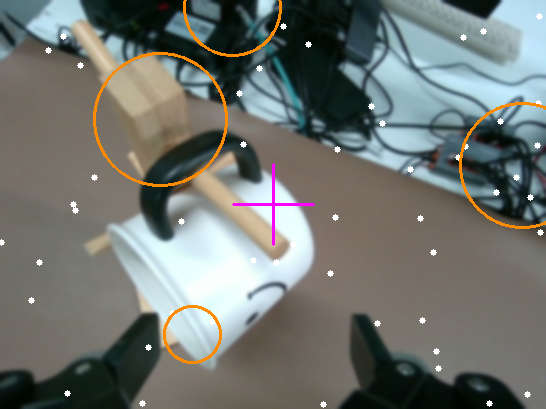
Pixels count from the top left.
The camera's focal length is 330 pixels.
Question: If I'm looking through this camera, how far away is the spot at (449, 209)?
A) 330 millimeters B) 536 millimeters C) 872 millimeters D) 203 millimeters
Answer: B) 536 millimeters

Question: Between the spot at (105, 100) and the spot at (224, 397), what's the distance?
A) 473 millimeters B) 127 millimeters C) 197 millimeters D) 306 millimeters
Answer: A) 473 millimeters

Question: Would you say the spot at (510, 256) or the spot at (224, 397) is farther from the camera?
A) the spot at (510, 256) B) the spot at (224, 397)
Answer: A) the spot at (510, 256)

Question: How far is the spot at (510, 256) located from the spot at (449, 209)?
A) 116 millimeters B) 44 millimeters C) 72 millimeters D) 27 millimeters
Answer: A) 116 millimeters

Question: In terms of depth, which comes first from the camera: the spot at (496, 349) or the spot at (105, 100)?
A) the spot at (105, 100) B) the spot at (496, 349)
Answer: B) the spot at (496, 349)

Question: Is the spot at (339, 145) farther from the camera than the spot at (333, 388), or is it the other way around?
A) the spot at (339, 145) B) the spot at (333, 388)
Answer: A) the spot at (339, 145)

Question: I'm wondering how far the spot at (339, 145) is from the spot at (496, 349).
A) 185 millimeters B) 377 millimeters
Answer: B) 377 millimeters

